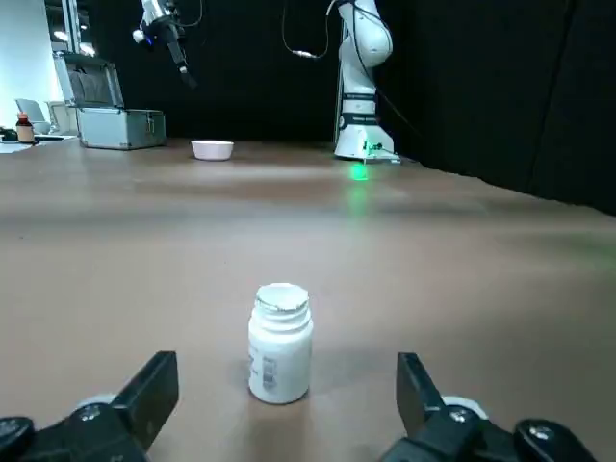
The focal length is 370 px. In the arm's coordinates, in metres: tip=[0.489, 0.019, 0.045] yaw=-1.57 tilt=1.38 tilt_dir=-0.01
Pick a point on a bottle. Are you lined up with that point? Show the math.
Bottle: pixel (281, 326)
Spot straight below the gripper: (288, 440)
Offset right in the image ≈ -0.006 m
Offset up in the image ≈ 0.024 m
Image right, in the arm's axes = (cos(yaw), sin(yaw)) = (cos(-1.57), sin(-1.57)) = (0.001, -1.000)
Image up, in the arm's axes = (-sin(yaw), cos(yaw)) = (1.000, 0.001)
Move = offset right × image right + offset up × image up = -0.006 × (0.001, -1.000) + 0.024 × (1.000, 0.001) = (0.024, 0.006) m
Goal = tip + move = (0.489, 0.019) + (0.024, 0.006) = (0.513, 0.025) m
Distance to move = √(0.024² + 0.006²) = 0.025 m
Lined up (within 0.02 m)? 0.025 ≥ 0.02, so no
